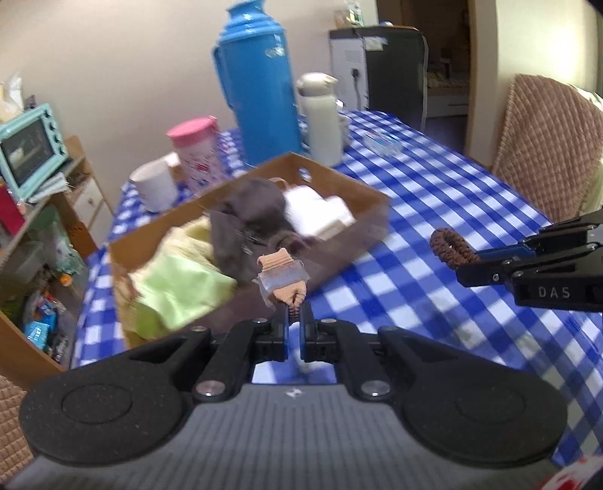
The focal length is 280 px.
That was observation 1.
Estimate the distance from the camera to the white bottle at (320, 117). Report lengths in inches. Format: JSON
{"estimate_in": 19.1}
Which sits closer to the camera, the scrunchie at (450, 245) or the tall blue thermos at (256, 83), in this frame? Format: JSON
{"estimate": "scrunchie"}
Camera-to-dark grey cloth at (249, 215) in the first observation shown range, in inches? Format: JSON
{"estimate_in": 12.8}
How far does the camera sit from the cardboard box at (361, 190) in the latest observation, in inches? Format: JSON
{"estimate_in": 14.4}
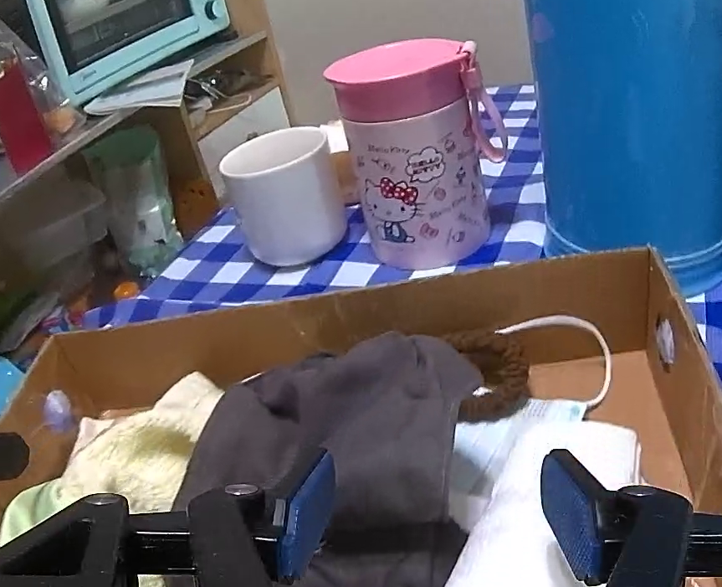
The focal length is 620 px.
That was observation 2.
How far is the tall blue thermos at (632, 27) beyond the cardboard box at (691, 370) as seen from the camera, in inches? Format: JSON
{"estimate_in": 1.7}
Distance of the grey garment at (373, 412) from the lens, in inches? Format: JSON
{"estimate_in": 8.2}
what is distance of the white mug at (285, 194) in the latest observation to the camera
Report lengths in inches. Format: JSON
{"estimate_in": 16.9}
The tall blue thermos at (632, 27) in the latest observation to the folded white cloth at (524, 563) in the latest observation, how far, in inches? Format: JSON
{"estimate_in": 9.7}
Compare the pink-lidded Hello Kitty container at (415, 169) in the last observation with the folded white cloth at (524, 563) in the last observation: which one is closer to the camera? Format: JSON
{"estimate": "folded white cloth"}
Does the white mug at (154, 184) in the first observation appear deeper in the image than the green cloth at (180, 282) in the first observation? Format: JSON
{"estimate": true}
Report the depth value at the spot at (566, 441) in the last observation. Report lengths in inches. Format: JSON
{"estimate_in": 8.6}
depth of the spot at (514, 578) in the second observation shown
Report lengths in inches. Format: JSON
{"estimate_in": 7.0}
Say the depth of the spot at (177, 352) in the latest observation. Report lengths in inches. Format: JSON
{"estimate_in": 13.2}
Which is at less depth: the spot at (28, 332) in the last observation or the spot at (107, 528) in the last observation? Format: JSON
{"estimate": "spot at (107, 528) in the last observation"}
